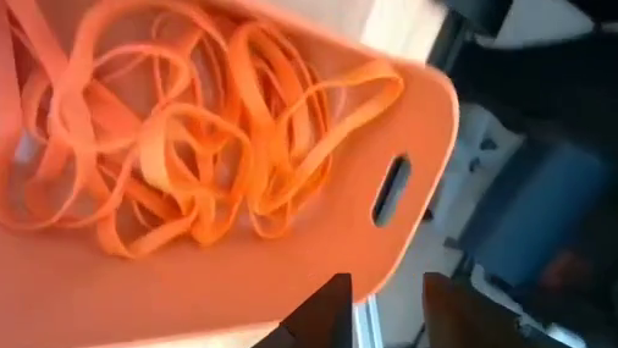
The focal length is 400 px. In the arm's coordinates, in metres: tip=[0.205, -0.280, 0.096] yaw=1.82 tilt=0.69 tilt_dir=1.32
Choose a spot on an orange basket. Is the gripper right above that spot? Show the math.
Orange basket: at (51, 298)
Spot straight below the gripper: (268, 180)
Error right in the picture ~ -0.079 m
Error up in the picture ~ -0.007 m
Picture right, in the arm's axes = (cos(yaw), sin(yaw)) = (cos(1.82), sin(1.82)) = (-0.247, 0.969)
Picture up, in the arm's axes = (-sin(yaw), cos(yaw)) = (-0.969, -0.247)
Move = error right * picture right + error up * picture up = -0.079 * (-0.247, 0.969) + (-0.007) * (-0.969, -0.247) = (0.026, -0.075) m
Target = tip + move = (0.205, -0.280) + (0.026, -0.075) = (0.231, -0.355) m
Length of the move = sqrt(0.026**2 + (-0.075)**2) = 0.079 m
Lined up (within 0.02 m)? 0.079 >= 0.02, so no
